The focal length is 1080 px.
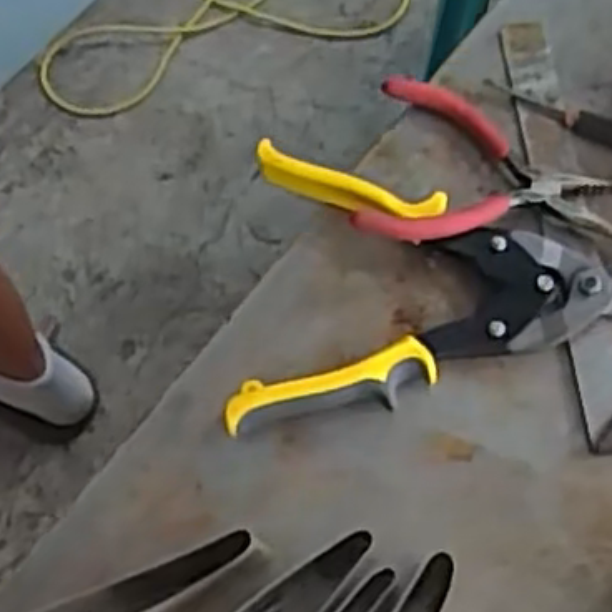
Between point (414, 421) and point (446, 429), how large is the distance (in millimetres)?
17

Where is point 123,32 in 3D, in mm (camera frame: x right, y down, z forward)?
(-246, -373, 1505)

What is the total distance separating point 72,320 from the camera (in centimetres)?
138.8

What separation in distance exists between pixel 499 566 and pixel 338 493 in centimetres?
8.6

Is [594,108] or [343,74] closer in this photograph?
[594,108]

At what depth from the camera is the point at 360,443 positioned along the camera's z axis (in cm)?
54.9

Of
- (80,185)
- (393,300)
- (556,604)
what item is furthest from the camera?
(80,185)

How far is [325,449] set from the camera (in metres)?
0.551

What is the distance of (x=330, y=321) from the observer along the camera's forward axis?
579 mm

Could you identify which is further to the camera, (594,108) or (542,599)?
(594,108)

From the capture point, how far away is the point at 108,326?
55.34 inches

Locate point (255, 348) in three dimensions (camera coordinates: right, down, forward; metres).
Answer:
(-0.026, 0.022, 0.575)

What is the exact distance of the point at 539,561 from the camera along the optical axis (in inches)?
20.18

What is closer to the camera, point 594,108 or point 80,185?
point 594,108

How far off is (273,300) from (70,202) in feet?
2.968

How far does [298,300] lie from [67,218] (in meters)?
0.909

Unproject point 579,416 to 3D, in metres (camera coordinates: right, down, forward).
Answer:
(0.138, 0.056, 0.536)

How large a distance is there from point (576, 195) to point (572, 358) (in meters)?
0.093

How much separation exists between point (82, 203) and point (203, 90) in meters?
0.221

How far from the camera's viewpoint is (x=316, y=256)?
23.11 inches

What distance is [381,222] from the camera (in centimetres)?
55.2

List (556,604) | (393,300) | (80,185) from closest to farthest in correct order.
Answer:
1. (556,604)
2. (393,300)
3. (80,185)

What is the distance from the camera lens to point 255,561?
528 mm
